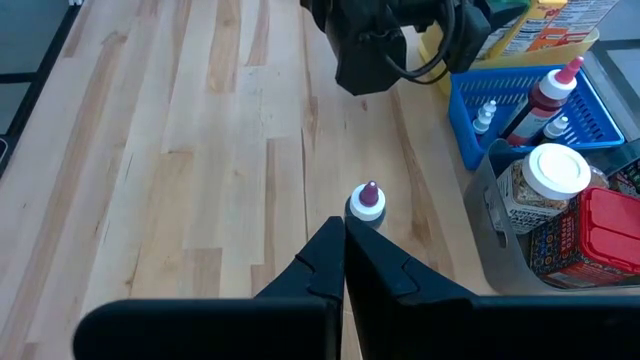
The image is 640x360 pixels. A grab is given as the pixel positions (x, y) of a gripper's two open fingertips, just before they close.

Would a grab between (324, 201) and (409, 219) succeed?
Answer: Yes

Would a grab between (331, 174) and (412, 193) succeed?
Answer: No

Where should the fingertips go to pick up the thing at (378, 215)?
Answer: [[353, 232], [382, 182]]

